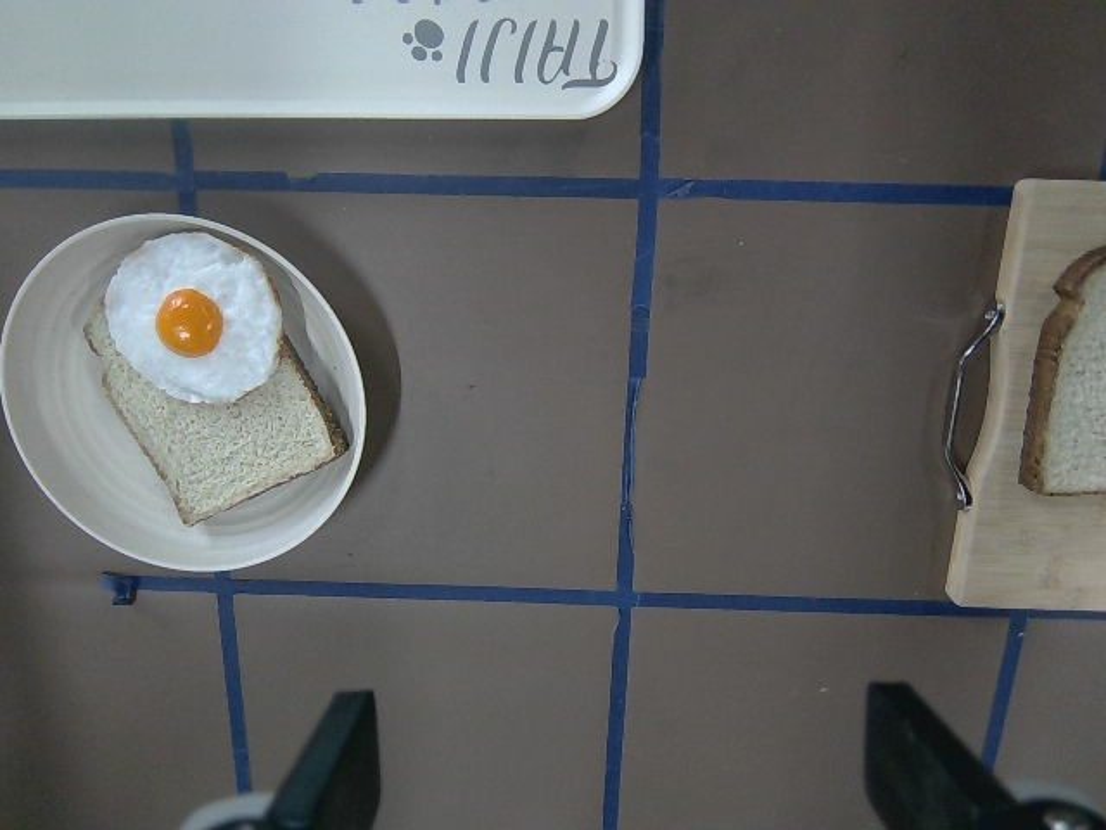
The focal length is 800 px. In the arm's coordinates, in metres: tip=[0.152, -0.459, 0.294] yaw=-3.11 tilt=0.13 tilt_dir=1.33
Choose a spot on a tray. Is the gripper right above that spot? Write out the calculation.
Tray: at (313, 52)
Where the gripper would land: (598, 401)
Error right in the picture ≈ -0.143 m
Error up in the picture ≈ 0.184 m
Picture right, in the arm's axes = (cos(yaw), sin(yaw)) = (cos(-3.11), sin(-3.11)) = (-1.000, -0.032)
Picture up, in the arm's axes = (-sin(yaw), cos(yaw)) = (0.032, -1.000)
Move = error right × picture right + error up × picture up = -0.143 × (-1.000, -0.032) + 0.184 × (0.032, -1.000) = (0.149, -0.179) m
Target = tip + move = (0.152, -0.459) + (0.149, -0.179) = (0.301, -0.638) m
Length of the move = √(0.149² + (-0.179)²) = 0.233 m
Lined up (within 0.02 m)? 0.233 ≥ 0.02, so no
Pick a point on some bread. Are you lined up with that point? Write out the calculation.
Bread: at (1072, 374)
Where the gripper would land: (598, 401)
Error right in the picture ≈ 0.247 m
Error up in the picture ≈ 0.019 m
Picture right, in the arm's axes = (cos(yaw), sin(yaw)) = (cos(-3.11), sin(-3.11)) = (-1.000, -0.032)
Picture up, in the arm's axes = (-sin(yaw), cos(yaw)) = (0.032, -1.000)
Move = error right × picture right + error up × picture up = 0.247 × (-1.000, -0.032) + 0.019 × (0.032, -1.000) = (-0.246, -0.027) m
Target = tip + move = (0.152, -0.459) + (-0.246, -0.027) = (-0.094, -0.486) m
Length of the move = √((-0.246)² + (-0.027)²) = 0.247 m
Lined up (within 0.02 m)? 0.247 ≥ 0.02, so no
